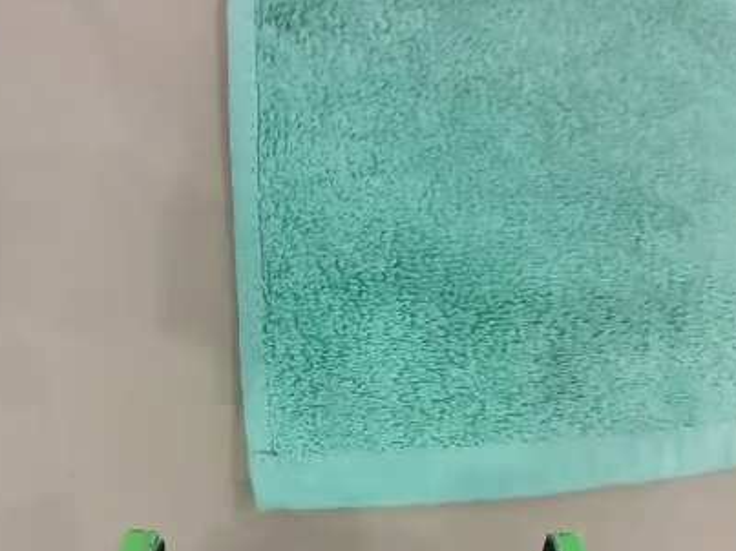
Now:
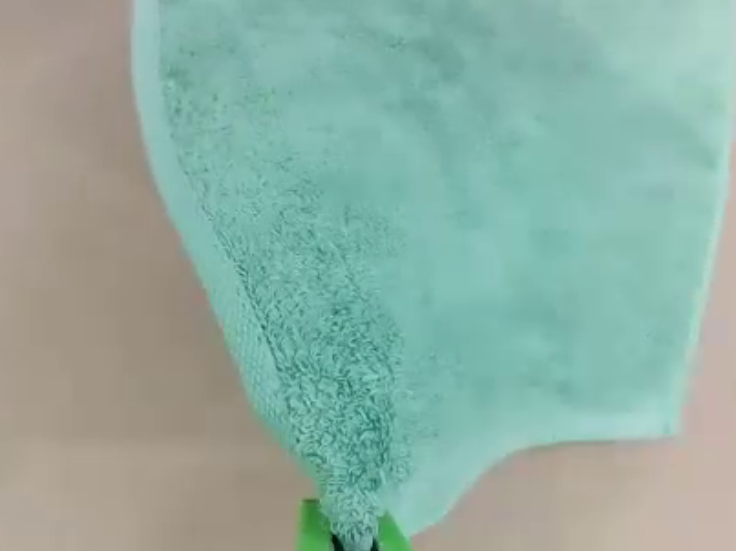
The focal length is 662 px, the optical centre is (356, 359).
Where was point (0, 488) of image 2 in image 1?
out of view
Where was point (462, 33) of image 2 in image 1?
out of view
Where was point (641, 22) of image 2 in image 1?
out of view
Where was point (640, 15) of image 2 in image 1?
out of view
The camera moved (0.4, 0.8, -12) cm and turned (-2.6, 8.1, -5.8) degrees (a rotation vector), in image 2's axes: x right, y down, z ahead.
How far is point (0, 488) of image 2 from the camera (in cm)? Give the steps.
Match in image 1: out of view, so can't triangulate
Depth ≈ 29.3 cm
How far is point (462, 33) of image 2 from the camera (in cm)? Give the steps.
Match in image 1: out of view, so can't triangulate
Depth ≈ 25.5 cm
